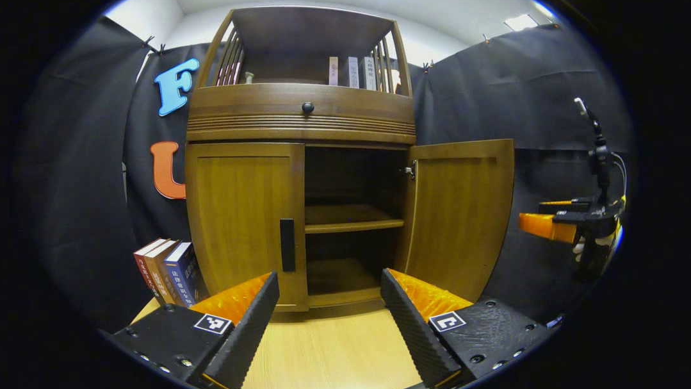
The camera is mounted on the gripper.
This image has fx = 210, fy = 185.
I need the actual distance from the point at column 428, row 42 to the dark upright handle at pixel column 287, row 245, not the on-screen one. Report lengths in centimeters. ~178.2cm
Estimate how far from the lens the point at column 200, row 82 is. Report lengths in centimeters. ~32.6cm
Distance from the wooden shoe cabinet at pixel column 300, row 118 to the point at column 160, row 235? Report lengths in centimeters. ~94.5cm
